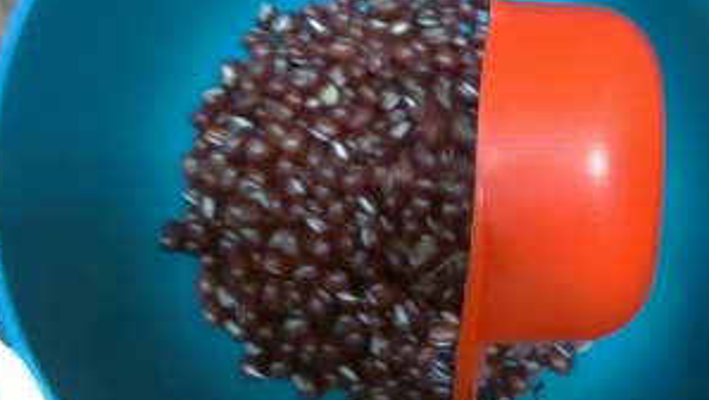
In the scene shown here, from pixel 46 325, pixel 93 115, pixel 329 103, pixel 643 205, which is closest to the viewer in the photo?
pixel 643 205

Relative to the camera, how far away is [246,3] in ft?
0.684

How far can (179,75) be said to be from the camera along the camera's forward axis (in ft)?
0.669

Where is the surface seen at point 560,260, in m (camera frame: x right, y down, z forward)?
(0.031, 0.009, 0.115)

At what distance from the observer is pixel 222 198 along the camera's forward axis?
20.2cm

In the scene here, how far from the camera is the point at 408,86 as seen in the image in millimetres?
202

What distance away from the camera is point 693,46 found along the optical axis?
0.597 ft

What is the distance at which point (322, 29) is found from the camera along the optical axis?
209 millimetres

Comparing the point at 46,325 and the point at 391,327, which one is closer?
the point at 46,325

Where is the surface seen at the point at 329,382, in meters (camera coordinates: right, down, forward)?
(-0.006, 0.046, 0.198)

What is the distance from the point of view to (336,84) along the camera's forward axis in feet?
0.666

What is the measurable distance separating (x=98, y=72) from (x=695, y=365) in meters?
0.148

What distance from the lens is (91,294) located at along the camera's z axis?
0.171 meters

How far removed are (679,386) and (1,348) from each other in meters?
0.184

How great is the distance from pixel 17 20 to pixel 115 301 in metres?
0.061

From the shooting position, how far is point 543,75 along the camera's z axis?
0.380ft

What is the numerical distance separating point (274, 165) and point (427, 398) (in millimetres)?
70

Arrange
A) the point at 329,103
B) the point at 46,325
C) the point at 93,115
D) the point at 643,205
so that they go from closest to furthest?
the point at 643,205 < the point at 46,325 < the point at 93,115 < the point at 329,103

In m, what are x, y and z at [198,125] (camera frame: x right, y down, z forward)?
(-0.039, -0.019, 0.208)

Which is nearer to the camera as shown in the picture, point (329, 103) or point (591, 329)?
point (591, 329)

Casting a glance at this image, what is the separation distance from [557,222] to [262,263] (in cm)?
9.9

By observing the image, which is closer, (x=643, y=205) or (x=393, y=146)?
(x=643, y=205)
